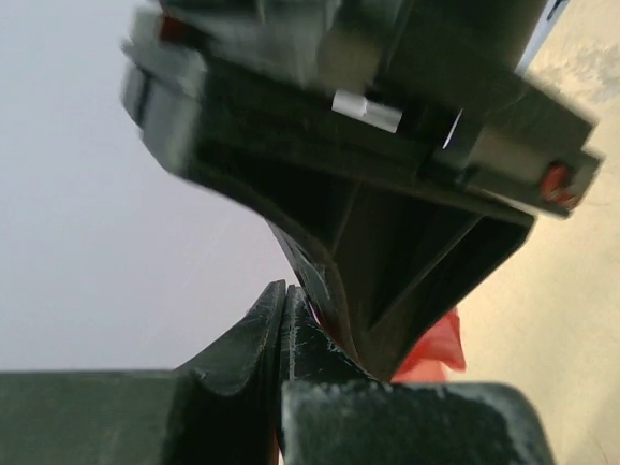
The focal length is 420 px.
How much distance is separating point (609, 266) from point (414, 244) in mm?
381

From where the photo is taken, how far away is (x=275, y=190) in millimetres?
75

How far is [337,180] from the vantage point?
83mm

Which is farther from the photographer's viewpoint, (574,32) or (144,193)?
(574,32)

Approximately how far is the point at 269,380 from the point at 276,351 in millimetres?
14

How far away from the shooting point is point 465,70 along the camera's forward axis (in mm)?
62

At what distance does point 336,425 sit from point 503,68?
0.201 ft

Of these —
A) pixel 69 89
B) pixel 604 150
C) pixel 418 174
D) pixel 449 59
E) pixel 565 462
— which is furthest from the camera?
pixel 604 150

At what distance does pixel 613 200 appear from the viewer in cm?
42.8

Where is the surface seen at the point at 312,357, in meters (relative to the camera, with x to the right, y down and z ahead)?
(0.001, 0.026, 0.086)

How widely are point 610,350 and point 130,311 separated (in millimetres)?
490

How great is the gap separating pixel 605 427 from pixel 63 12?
608 millimetres

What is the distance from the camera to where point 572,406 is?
1.166 ft

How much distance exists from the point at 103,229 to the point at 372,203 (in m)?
0.44

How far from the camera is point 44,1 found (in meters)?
0.39

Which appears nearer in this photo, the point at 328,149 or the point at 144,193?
the point at 328,149

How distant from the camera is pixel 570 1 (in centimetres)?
65.5

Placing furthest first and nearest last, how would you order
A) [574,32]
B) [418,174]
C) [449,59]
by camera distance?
[574,32], [418,174], [449,59]

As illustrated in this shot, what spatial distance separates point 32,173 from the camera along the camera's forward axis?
1.378 ft

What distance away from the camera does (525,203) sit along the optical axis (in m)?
0.09

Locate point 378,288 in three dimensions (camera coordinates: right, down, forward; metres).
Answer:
(0.019, 0.016, 0.118)

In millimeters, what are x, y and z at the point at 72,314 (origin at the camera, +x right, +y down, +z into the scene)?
(-267, 91, 466)
